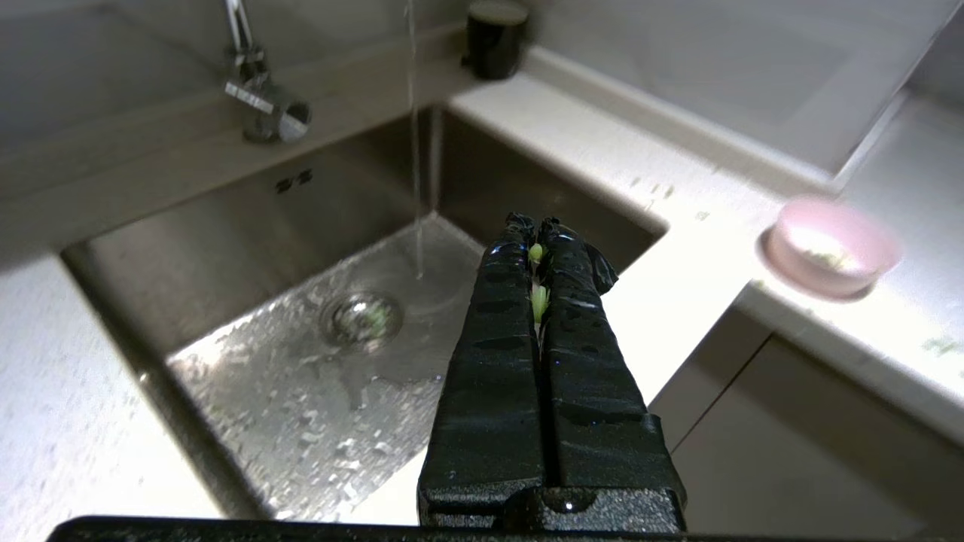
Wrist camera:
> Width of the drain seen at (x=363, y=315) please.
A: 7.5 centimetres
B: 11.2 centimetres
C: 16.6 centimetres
B
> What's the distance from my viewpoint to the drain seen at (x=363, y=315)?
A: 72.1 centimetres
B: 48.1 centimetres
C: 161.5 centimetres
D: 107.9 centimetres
A
